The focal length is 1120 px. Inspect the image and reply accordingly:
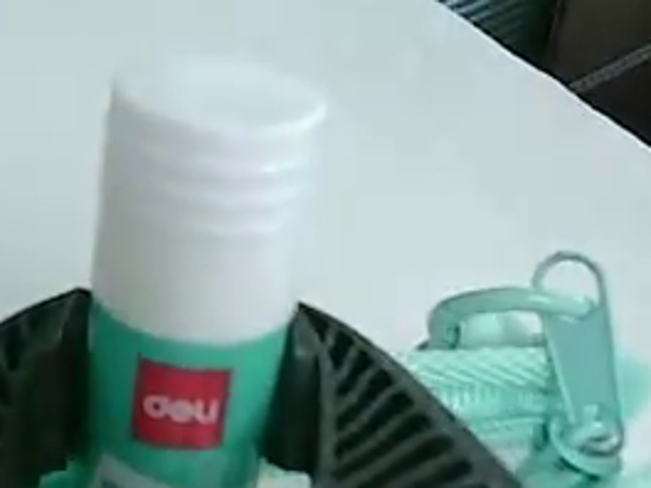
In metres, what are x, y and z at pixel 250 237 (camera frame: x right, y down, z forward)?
(-0.008, -0.001, 0.119)

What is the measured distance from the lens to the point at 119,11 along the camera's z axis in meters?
0.496

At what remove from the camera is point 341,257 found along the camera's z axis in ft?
1.429

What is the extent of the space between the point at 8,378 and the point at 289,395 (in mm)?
33

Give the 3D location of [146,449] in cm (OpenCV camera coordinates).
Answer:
(-2.0, 2.3, 12.8)

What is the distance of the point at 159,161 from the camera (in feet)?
0.376

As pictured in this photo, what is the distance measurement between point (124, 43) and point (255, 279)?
0.380 meters

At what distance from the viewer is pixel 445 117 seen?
498 mm

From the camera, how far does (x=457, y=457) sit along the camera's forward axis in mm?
109

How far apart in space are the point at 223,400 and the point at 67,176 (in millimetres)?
315

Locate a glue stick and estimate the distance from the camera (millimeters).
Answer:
[188, 415], 127 millimeters

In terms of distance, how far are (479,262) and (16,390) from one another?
1.149 feet

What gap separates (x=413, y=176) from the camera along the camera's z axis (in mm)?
472

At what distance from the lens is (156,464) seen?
129 mm

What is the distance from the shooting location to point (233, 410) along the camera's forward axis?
0.422 feet

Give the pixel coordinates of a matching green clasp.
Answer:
(563, 329)
